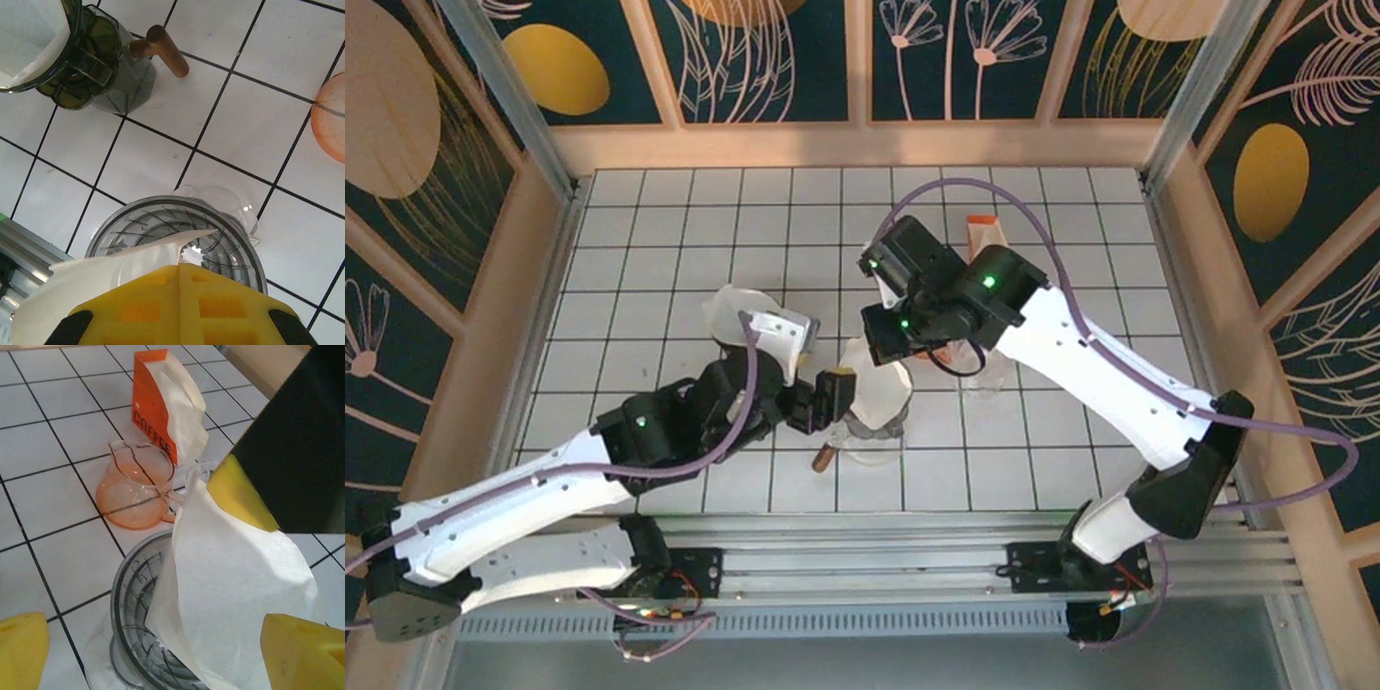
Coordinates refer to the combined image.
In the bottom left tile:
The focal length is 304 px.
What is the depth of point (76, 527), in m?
0.394
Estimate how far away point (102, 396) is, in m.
0.555
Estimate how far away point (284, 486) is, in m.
0.099
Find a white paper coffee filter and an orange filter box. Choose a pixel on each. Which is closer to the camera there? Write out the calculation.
White paper coffee filter: at (236, 585), depth ≈ 14.9 cm
Orange filter box: at (155, 397), depth ≈ 43.7 cm
Comparison: 14.9 < 43.7
Answer: white paper coffee filter
